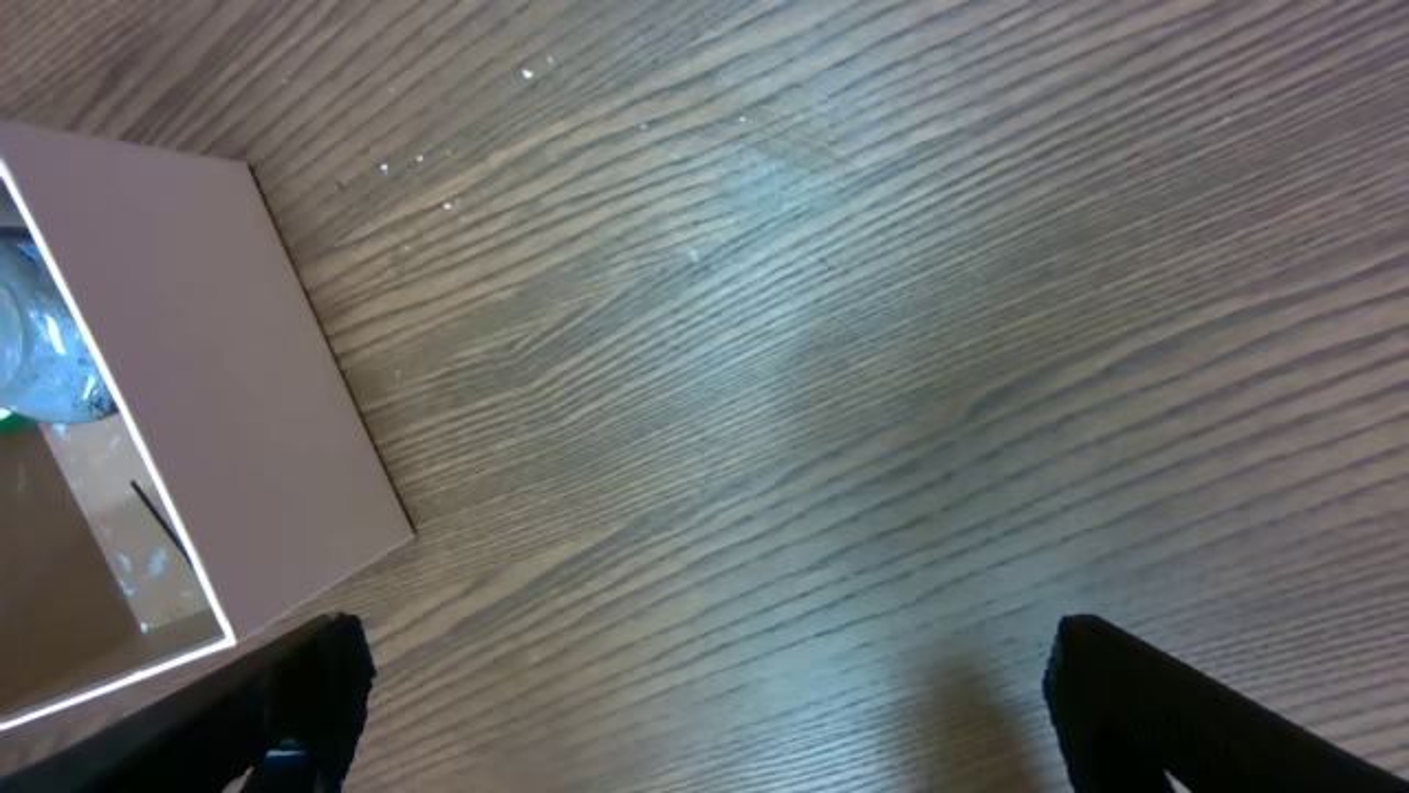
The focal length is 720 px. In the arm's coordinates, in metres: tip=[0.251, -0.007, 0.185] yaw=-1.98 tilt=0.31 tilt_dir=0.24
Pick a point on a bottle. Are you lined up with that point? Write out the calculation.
Bottle: at (56, 393)
Going straight down, the gripper lands at: (795, 395)
Gap right in the picture ≈ -0.233 m
Gap up in the picture ≈ 0.008 m
Picture right, in the arm's axes = (cos(yaw), sin(yaw)) = (cos(-1.98), sin(-1.98)) = (-0.398, -0.917)
Picture up, in the arm's axes = (-sin(yaw), cos(yaw)) = (0.917, -0.398)
Move = gap right × picture right + gap up × picture up = -0.233 × (-0.398, -0.917) + 0.008 × (0.917, -0.398) = (0.100, 0.210) m
Goal = tip + move = (0.251, -0.007) + (0.100, 0.210) = (0.351, 0.203) m
Length of the move = √(0.100² + 0.210²) = 0.233 m
Lined up (within 0.02 m)? 0.233 ≥ 0.02, so no
